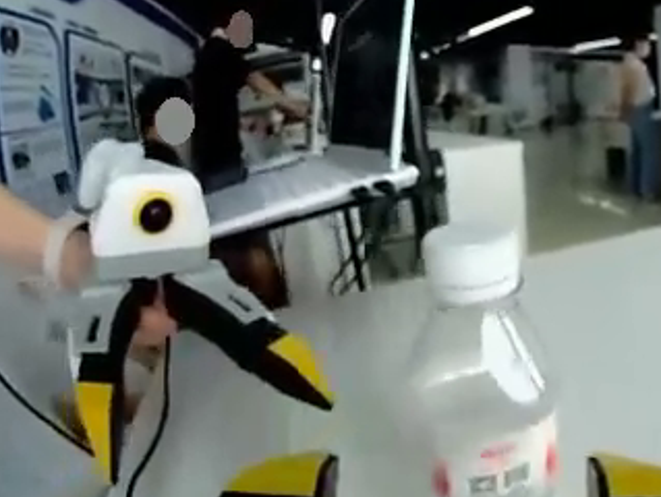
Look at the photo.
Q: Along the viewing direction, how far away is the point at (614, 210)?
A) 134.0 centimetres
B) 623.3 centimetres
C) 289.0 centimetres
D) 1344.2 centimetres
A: C
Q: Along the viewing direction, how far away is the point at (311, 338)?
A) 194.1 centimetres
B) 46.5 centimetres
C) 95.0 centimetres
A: B
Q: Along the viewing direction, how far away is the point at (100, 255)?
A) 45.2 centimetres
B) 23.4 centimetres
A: B
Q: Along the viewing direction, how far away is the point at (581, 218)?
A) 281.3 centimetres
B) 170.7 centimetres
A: A
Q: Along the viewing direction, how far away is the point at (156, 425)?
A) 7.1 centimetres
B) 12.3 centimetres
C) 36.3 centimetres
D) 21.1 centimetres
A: C
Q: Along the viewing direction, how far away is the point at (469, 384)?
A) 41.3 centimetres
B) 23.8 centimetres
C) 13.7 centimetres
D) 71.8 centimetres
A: C
